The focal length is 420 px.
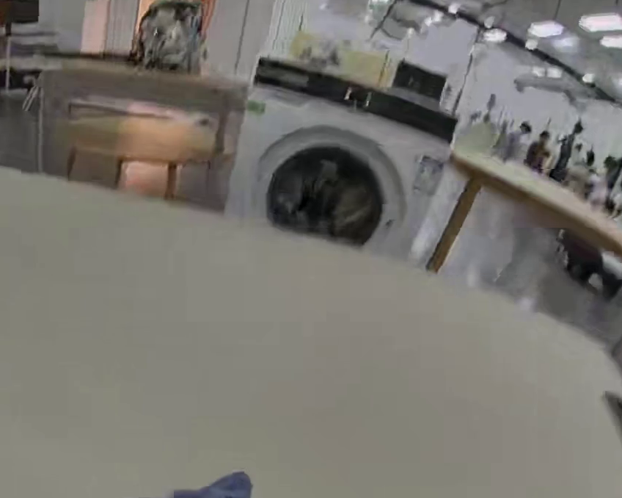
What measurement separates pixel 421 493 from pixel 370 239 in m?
0.999

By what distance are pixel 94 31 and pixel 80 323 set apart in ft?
20.496

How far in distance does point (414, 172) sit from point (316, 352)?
848mm

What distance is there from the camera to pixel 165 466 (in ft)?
0.915

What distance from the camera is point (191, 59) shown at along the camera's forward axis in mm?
1307

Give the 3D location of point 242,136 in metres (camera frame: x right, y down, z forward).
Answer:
(-0.187, -0.330, 1.185)

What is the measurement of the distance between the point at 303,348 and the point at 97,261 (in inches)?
11.37

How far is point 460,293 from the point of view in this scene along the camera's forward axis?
0.748 metres

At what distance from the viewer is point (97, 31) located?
506.6cm

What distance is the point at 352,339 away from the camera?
51.4 cm

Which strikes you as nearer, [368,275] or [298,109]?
[368,275]

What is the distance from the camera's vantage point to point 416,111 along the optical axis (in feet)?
3.681

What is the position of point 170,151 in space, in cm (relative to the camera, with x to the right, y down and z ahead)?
(-50.1, -37.3, 146.6)

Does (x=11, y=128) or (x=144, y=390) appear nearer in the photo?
(x=144, y=390)

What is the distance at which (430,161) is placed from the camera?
1169 millimetres

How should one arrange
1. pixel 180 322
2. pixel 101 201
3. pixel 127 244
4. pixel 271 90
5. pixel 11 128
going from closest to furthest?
pixel 180 322, pixel 127 244, pixel 101 201, pixel 271 90, pixel 11 128

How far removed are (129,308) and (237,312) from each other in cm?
12.9

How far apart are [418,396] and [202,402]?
0.823 ft

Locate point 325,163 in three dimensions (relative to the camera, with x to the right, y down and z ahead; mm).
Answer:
(48, -256, 1255)

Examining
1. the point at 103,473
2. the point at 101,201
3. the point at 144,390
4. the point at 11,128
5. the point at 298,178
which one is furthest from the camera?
the point at 11,128

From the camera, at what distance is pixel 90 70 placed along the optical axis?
1.160 m

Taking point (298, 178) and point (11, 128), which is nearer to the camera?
point (298, 178)

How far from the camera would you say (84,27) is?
4.720 metres
